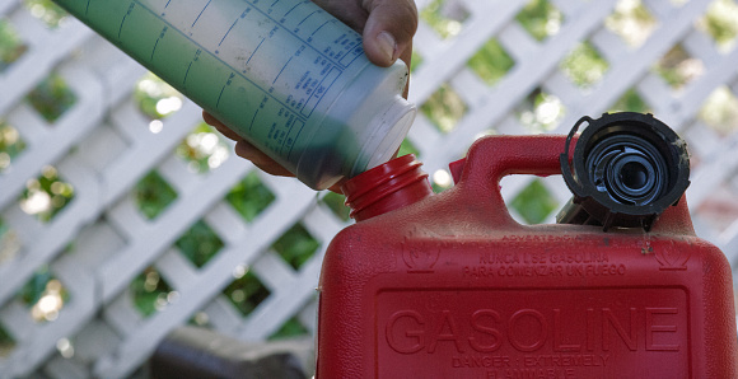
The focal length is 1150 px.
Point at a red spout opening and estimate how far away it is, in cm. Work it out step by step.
Location: (387, 187)
Opposite edges: (346, 204), (426, 173)
Size in pixels = sqrt((426 - 346)^2 + (204 - 173)^2) = 86 px
True size ≈ 4.5 cm
Depth = focal length * true size / size in pixels = 1150 * 4.5 / 86 = 60.2 cm
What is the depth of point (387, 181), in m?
0.603
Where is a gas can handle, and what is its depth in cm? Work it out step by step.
Location: (508, 163)
Opposite edges: (457, 186), (565, 139)
Size in pixels = sqrt((565 - 457)^2 + (186 - 139)^2) = 118 px
True size ≈ 6.4 cm
Depth = focal length * true size / size in pixels = 1150 * 6.4 / 118 = 62.4 cm
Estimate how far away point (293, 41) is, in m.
0.615
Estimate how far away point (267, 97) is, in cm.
60.9
